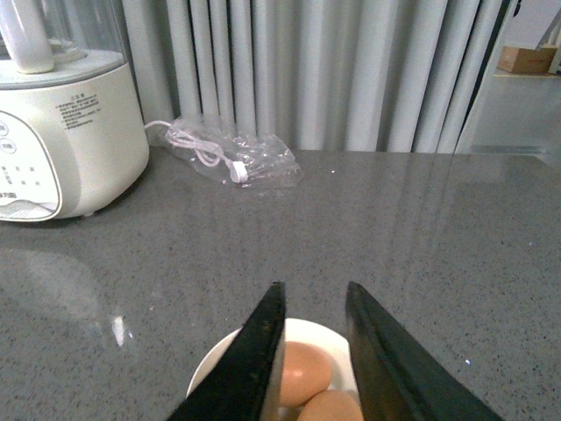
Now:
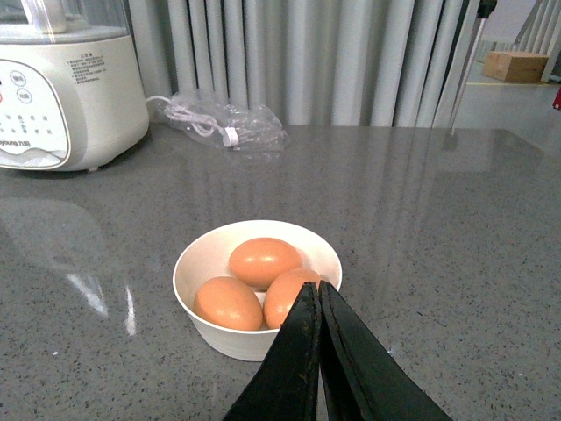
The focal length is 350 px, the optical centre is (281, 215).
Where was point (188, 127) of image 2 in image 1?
[193, 158]
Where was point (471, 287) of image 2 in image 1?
[526, 395]
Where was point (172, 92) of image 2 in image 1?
[174, 116]
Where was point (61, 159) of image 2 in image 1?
[52, 211]
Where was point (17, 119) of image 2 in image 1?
[1, 170]
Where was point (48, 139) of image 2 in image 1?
[36, 191]
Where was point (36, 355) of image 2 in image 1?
out of view
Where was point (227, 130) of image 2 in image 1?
[235, 164]
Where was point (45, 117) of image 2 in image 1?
[31, 168]
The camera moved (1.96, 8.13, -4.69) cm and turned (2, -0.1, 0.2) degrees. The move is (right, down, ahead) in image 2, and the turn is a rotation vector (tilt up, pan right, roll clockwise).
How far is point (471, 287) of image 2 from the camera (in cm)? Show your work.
In image 1: (526, 395)
Lens distortion: small
With the camera's turn undone = (526, 395) rotated by (-2, 0.1, -0.2) degrees = (532, 410)
Shift in y = 410 - 287 = 123 px
Pixels from centre = 410 - 215 = 195 px
Depth = (focal length * move down - pixels from centre * move ahead) / shift = (350 * 8.13 - 195 * (-4.69)) / 123 = (2845.5 - (-914.55)) / 123 = 3760.05 / 123 = 30.6 cm
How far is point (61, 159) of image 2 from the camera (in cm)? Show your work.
In image 1: (52, 211)
Lens distortion: small
With the camera's turn undone = (52, 211) rotated by (-2, 0.1, -0.2) degrees = (53, 224)
Shift in y = 224 - 159 = 65 px
Pixels from centre = 224 - 215 = 9 px
Depth = (focal length * move down - pixels from centre * move ahead) / shift = (350 * 8.13 - 9 * (-4.69)) / 65 = (2845.5 - (-42.21)) / 65 = 2887.71 / 65 = 44.4 cm
